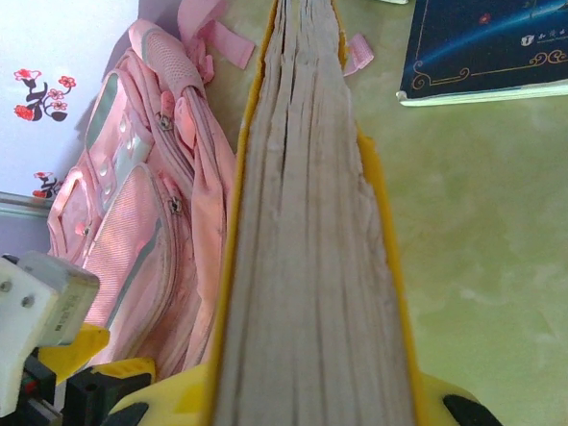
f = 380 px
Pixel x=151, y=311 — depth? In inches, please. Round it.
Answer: Its depth is about 11 inches.
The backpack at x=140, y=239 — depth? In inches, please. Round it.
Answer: Its depth is about 12 inches.
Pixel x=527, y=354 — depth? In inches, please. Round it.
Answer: Its depth is about 6 inches.
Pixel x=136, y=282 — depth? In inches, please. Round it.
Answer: Its depth is about 12 inches.
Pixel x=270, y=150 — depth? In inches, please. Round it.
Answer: Its depth is about 3 inches.
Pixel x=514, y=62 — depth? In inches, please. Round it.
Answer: Its depth is about 7 inches.
